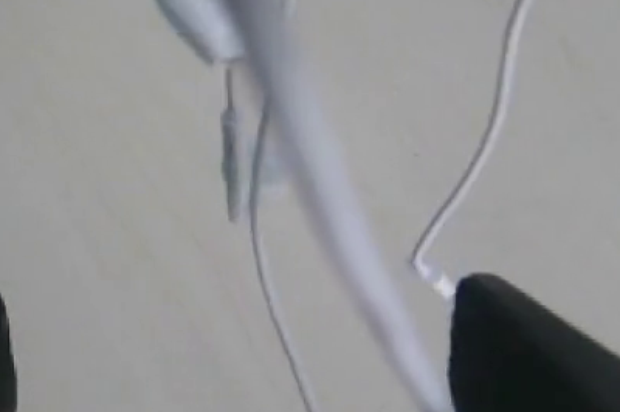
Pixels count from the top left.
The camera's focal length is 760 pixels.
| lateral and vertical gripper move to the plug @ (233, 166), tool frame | right: 1cm / down: 9cm |
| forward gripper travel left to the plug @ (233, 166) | 27cm |
